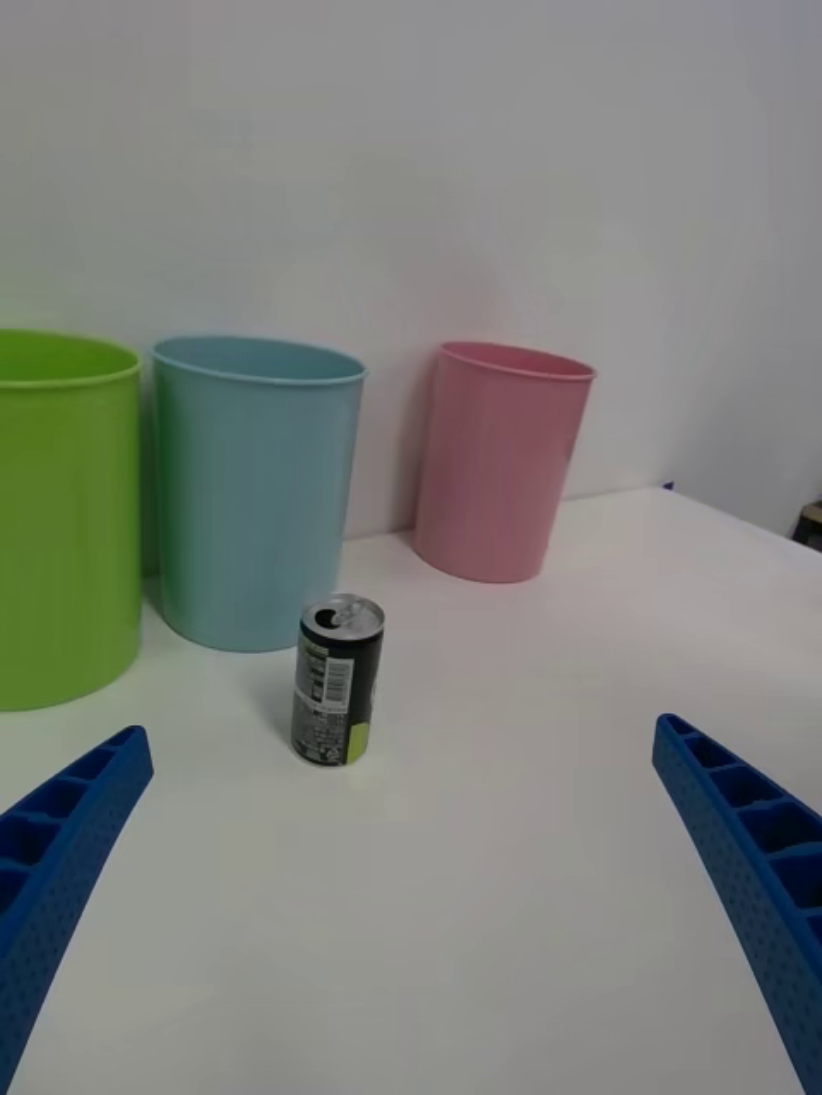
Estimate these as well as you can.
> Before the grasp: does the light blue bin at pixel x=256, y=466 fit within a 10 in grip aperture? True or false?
true
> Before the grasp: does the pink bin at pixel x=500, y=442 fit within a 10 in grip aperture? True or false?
true
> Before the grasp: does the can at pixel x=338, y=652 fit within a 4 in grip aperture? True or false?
true
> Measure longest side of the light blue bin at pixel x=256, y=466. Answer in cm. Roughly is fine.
26 cm
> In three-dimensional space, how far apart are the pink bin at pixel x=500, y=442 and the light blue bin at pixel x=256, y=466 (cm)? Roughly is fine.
27 cm
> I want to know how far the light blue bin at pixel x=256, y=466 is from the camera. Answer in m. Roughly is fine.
0.47 m
